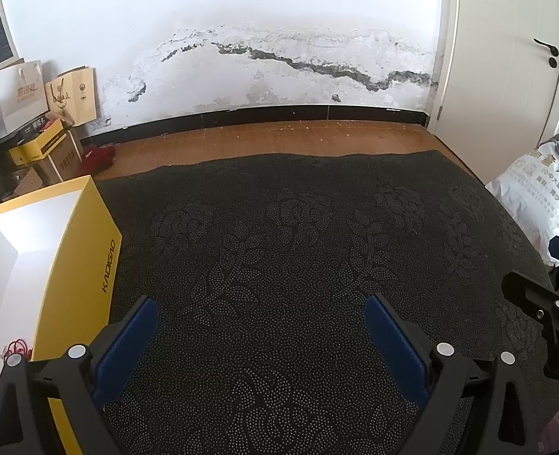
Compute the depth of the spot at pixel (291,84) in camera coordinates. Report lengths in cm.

Roughly 137.6 centimetres from the viewpoint.

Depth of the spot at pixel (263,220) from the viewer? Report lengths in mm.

I'd say 339 millimetres.

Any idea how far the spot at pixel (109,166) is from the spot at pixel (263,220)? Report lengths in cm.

134.4 centimetres or so.

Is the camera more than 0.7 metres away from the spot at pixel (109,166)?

Yep.

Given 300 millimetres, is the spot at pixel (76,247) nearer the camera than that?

Yep.

